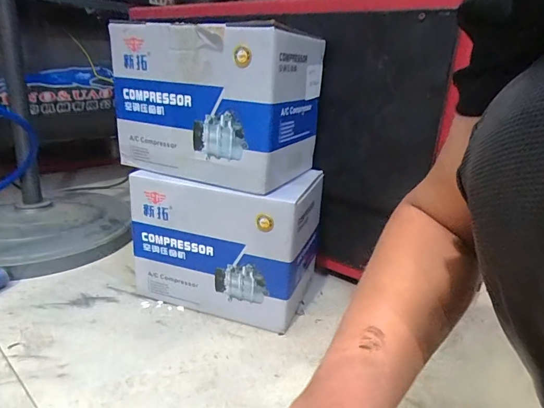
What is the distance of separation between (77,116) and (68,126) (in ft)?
0.304

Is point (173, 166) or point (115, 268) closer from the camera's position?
point (173, 166)

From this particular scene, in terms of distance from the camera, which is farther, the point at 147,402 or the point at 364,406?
the point at 147,402

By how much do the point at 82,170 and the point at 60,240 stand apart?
2.187ft

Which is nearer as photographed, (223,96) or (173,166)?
(223,96)

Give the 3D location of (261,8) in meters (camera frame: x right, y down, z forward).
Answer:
(-0.019, -0.350, 0.686)

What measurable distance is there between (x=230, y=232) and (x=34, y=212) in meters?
0.527

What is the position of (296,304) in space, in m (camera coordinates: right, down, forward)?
(0.043, 0.177, 0.673)

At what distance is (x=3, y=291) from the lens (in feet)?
2.145

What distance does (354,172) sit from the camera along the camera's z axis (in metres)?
0.632

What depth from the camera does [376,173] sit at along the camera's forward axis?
633mm

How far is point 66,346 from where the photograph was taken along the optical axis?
1.768ft

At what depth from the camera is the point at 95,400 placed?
1.503 ft

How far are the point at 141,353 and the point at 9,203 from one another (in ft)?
1.847

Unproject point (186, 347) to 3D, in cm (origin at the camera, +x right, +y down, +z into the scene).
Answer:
(-12.3, 20.9, 55.5)

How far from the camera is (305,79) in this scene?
1.896 ft

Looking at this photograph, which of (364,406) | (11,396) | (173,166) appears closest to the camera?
(364,406)

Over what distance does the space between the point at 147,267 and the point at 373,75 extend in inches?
18.91

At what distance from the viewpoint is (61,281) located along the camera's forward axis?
691 mm

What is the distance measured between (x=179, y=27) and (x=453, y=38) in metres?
0.371

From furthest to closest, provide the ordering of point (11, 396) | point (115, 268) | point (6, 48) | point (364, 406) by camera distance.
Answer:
point (6, 48) > point (115, 268) > point (11, 396) > point (364, 406)

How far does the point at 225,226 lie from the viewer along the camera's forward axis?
56.9 centimetres

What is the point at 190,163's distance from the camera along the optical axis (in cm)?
56.7
